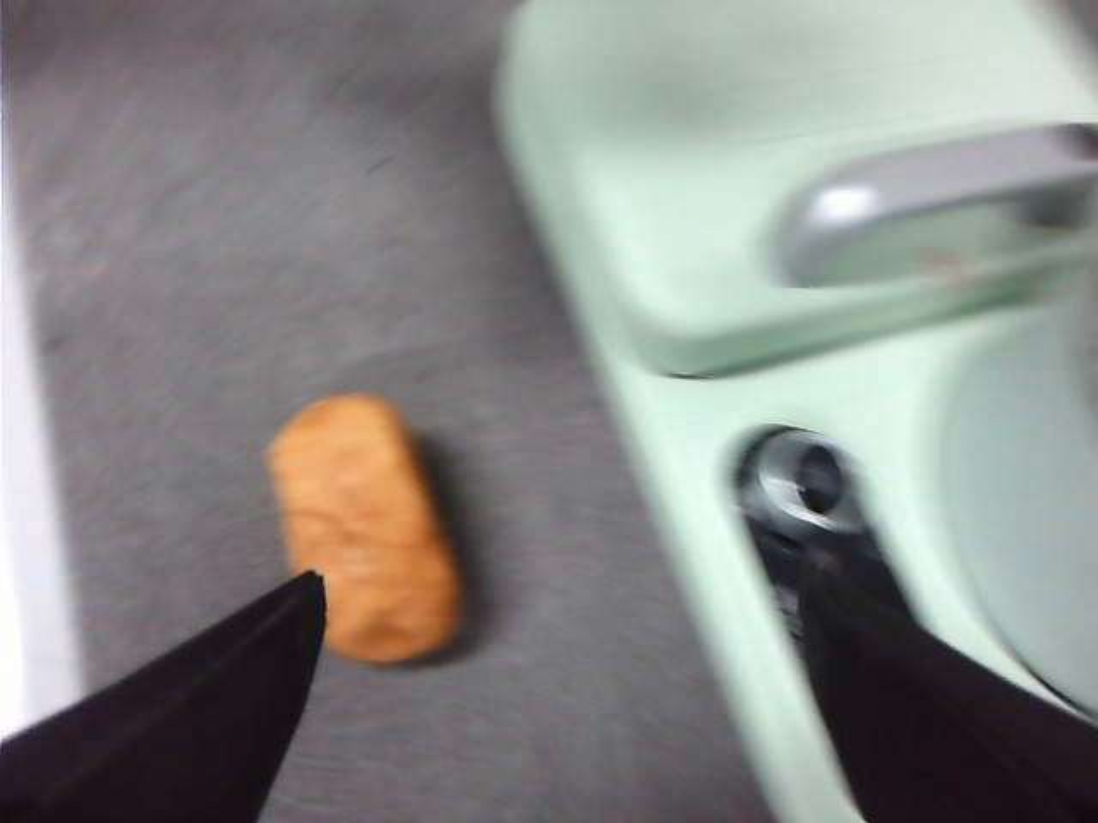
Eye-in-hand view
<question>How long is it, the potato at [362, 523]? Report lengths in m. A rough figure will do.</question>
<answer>0.10 meters</answer>
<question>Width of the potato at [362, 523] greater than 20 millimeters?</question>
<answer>yes</answer>
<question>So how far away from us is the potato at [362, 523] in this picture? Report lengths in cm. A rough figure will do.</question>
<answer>26 centimeters</answer>
